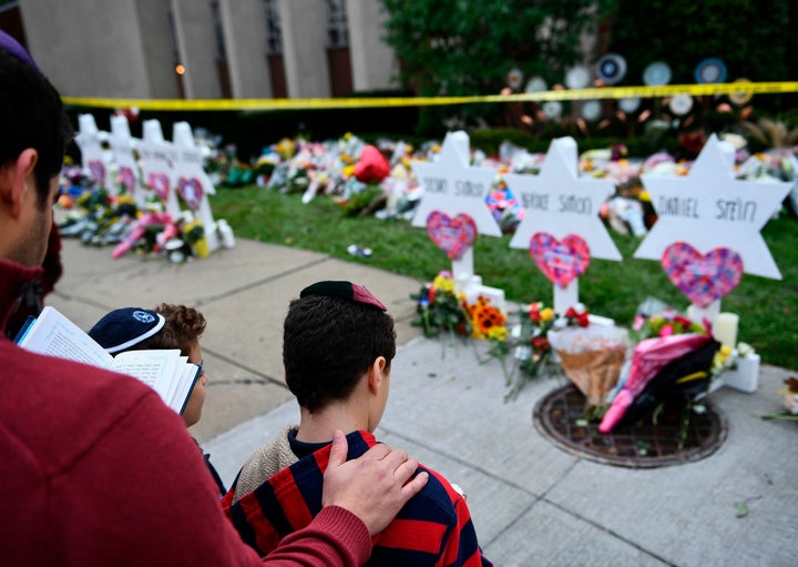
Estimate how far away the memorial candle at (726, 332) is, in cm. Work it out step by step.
Edge pixels: (731, 312), (731, 348)
Physical size: about 20.0 cm
Size in the image = 348 - 312 = 36 px
Focal length: about 680 px
Distance from the camera = focal length * physical size / size in the image = 680 * 20.0 / 36 = 377.8 cm
